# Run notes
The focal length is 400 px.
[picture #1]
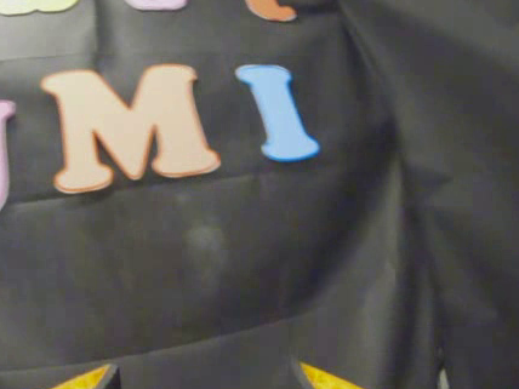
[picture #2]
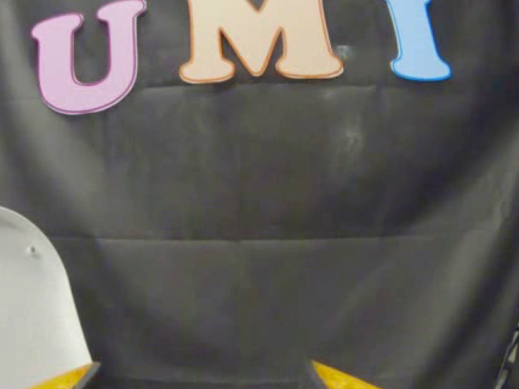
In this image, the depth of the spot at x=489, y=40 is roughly 75 cm.
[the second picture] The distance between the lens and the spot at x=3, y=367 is 46 cm.
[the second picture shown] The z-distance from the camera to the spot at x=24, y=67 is 77 cm.
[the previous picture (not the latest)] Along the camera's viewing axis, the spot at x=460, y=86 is 86 cm out.
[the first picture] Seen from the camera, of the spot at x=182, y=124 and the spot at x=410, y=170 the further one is the spot at x=410, y=170.
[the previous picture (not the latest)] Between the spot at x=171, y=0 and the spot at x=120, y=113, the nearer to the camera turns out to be the spot at x=120, y=113.
